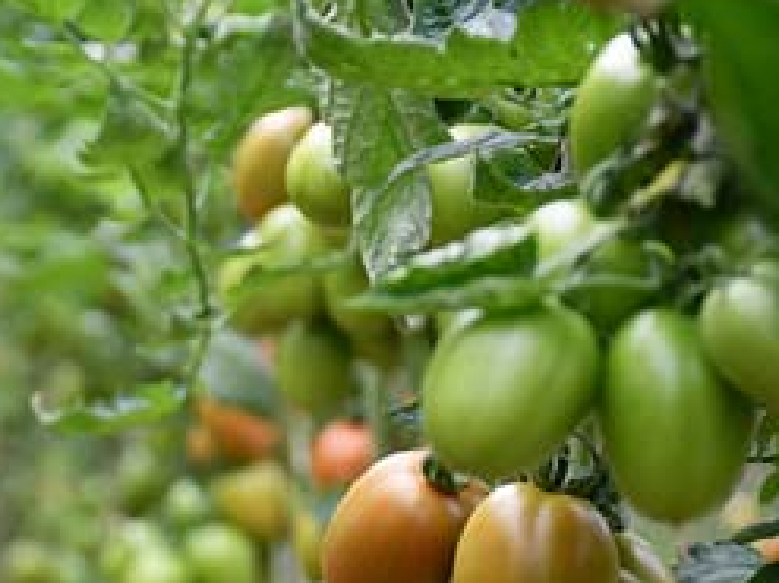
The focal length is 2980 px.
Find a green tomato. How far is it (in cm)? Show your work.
Pixel: (670, 420)
Edge pixels: (648, 313), (692, 515)
Size in the image = √((692 − 648)² + (515 − 313)²) = 207 px
Physical size ≈ 5.9 cm
Depth = focal length × physical size / size in the image = 2980 × 5.9 / 207 = 84.9 cm
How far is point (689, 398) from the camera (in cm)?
84.0
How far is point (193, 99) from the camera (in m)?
1.41
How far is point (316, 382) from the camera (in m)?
1.53
